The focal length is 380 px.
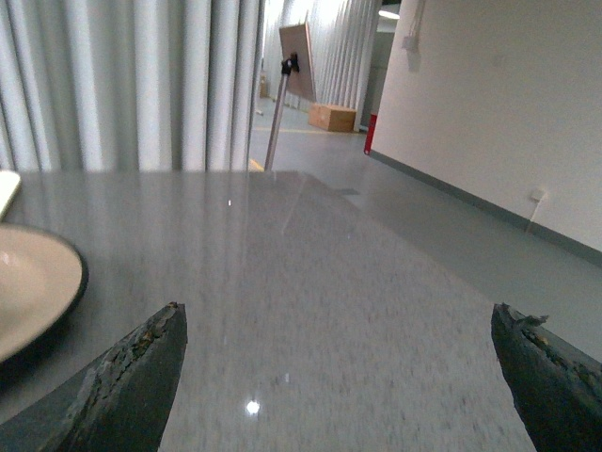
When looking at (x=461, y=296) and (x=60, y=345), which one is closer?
(x=60, y=345)

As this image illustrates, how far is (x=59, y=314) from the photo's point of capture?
23.4 centimetres

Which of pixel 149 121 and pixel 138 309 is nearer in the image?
pixel 138 309

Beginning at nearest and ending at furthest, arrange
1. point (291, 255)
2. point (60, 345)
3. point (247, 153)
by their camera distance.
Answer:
point (60, 345)
point (291, 255)
point (247, 153)

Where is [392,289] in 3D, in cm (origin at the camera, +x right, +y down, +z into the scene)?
(10.1, 6.5, 41.3)

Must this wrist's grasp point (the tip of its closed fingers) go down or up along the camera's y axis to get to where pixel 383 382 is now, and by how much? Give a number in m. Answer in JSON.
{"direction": "down", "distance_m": 0.093}

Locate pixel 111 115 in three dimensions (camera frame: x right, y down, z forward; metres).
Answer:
(-0.329, -0.200, 0.645)

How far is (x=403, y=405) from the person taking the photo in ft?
0.87

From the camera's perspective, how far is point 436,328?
357mm

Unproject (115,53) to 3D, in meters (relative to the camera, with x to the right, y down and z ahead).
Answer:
(-0.310, -0.295, 0.618)

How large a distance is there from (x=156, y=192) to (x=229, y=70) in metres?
0.26

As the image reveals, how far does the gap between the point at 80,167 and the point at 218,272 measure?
440 mm

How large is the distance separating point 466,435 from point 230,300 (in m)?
0.22

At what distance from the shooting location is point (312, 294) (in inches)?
15.14

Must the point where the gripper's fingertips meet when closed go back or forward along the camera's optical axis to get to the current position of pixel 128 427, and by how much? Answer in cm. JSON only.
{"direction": "back", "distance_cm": 2.5}

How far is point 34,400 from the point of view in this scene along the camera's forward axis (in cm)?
23.1

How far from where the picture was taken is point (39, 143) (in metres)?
0.61

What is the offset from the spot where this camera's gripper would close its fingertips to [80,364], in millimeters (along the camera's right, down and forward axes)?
(-163, 72, 161)

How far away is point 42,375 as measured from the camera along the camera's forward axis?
0.25 meters

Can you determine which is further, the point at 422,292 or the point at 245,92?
the point at 245,92

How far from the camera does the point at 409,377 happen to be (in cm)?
29.3

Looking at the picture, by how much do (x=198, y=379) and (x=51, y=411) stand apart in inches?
8.53

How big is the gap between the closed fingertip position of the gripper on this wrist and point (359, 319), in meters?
0.27

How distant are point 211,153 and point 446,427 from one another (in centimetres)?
62.4

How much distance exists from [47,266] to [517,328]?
13.31 inches

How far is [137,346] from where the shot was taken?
80mm

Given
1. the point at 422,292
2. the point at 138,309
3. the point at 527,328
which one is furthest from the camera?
the point at 422,292
